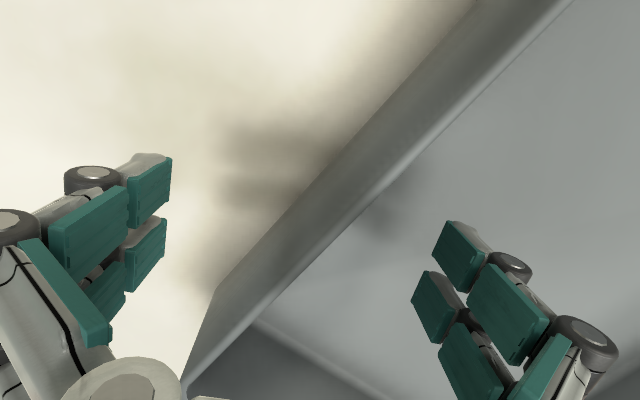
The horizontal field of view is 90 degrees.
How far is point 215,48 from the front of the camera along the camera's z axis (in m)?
0.162

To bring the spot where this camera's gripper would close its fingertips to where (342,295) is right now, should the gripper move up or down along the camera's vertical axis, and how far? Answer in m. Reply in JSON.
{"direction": "down", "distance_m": 0.048}

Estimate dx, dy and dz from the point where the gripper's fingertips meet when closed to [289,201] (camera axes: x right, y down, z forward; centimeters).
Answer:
(-1.2, -1.6, 4.9)

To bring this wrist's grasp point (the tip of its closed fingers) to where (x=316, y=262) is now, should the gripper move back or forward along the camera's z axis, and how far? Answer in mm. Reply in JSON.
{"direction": "forward", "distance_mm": 60}

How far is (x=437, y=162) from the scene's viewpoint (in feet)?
0.606

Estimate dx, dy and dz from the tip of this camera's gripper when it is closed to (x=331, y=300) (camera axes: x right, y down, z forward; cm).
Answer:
(1.5, 5.2, 7.2)

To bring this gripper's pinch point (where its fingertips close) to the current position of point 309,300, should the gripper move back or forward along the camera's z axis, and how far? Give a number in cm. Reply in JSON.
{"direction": "forward", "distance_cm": 7.1}

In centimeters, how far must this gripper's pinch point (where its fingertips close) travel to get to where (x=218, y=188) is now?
7.3

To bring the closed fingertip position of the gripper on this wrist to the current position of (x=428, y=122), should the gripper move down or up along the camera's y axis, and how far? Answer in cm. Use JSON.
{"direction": "up", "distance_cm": 4.3}

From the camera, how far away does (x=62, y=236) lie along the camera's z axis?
0.075 metres

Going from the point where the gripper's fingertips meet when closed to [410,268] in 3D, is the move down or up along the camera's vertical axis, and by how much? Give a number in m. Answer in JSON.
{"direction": "down", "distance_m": 0.028}

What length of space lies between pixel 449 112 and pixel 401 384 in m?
0.231

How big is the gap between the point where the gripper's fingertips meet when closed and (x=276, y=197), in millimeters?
54

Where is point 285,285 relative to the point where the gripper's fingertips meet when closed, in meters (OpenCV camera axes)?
(-0.007, 0.017, -0.018)

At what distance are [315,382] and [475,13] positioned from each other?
23.5 centimetres

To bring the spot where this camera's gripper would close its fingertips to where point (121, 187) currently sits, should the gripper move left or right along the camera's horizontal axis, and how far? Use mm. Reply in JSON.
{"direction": "left", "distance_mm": 53}

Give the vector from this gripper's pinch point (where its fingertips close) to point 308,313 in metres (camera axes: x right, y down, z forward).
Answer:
(-0.001, 0.062, 0.076)

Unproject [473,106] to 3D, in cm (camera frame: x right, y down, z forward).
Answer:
(8.2, -5.0, 17.3)

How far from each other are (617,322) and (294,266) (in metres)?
0.265

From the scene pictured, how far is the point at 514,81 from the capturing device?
0.169 meters
